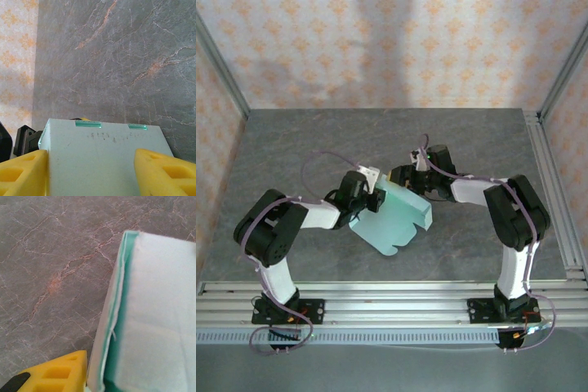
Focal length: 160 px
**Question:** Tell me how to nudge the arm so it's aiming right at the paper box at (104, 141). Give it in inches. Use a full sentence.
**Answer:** Along its own axes, the gripper should go toward the paper box at (104, 141) by 0.3 inches right and 0.1 inches up.

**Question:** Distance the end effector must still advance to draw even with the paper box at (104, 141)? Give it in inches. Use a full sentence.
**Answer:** The approach-axis offset between the TCP and the paper box at (104, 141) is 0.4 inches.

